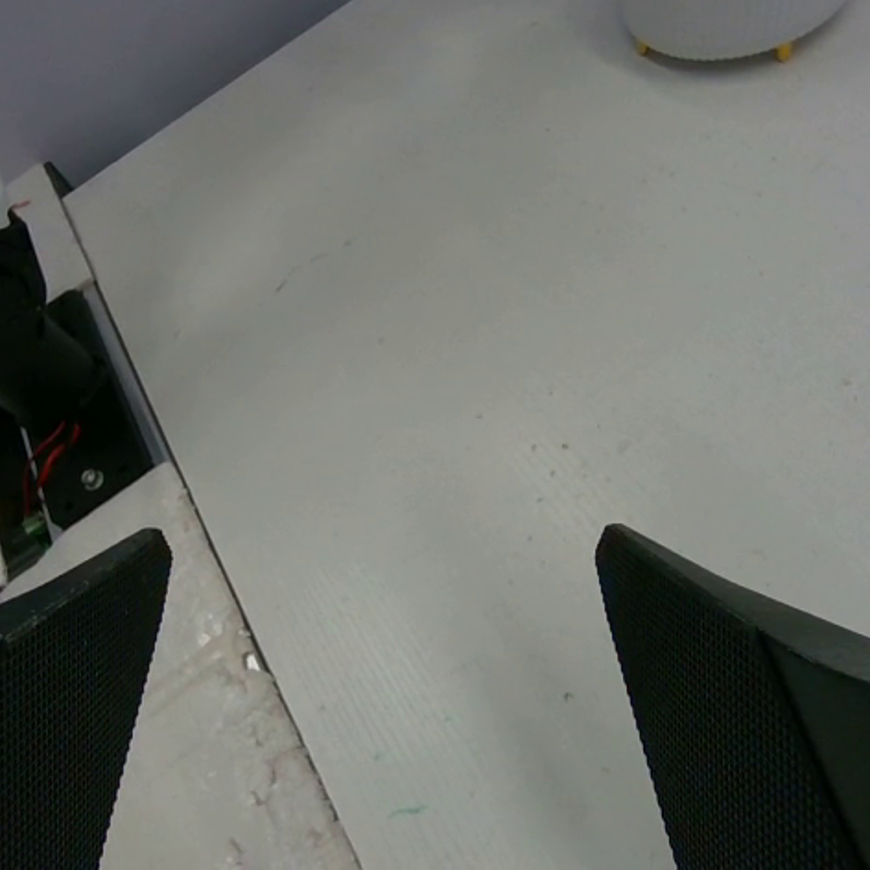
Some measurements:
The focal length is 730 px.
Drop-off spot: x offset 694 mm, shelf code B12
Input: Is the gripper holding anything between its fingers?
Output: No, it's empty.
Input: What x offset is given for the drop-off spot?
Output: 694 mm
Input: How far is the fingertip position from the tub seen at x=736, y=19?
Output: approx. 0.422 metres
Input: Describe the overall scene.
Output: A pale, slightly marked work surface fills most of the view, with two dark textured gripper fingers reaching in from the bottom corners. A white ribbed object on yellow feet is partly visible at the top right. On the left, beyond a rough edge, there is black equipment with red wires.
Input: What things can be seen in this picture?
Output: A pale tabletop, two dark gripper fingers, a white round container with yellow feet, and some black equipment with red wires.
